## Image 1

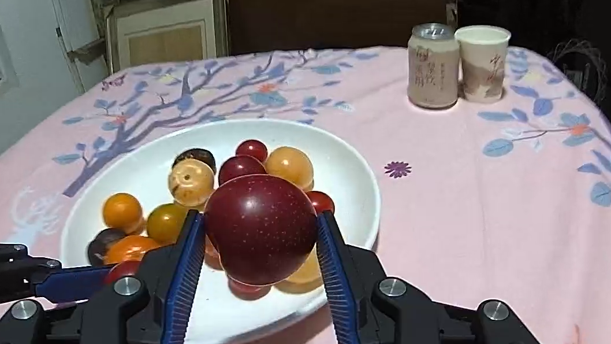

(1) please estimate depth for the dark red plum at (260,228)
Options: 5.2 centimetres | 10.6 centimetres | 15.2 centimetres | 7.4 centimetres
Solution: 10.6 centimetres
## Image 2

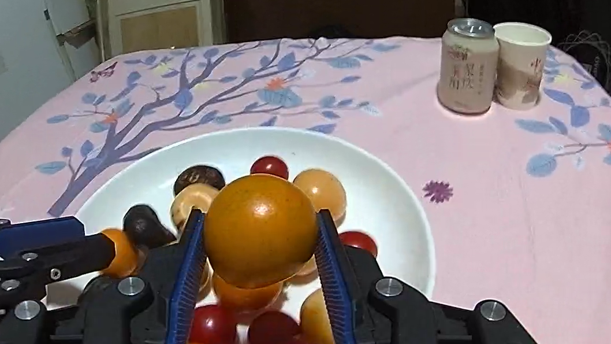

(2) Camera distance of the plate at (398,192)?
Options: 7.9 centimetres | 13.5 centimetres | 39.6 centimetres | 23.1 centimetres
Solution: 23.1 centimetres
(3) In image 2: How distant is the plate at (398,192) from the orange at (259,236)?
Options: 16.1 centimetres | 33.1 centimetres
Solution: 16.1 centimetres
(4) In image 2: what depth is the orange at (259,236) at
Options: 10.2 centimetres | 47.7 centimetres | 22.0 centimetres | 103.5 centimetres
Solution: 10.2 centimetres
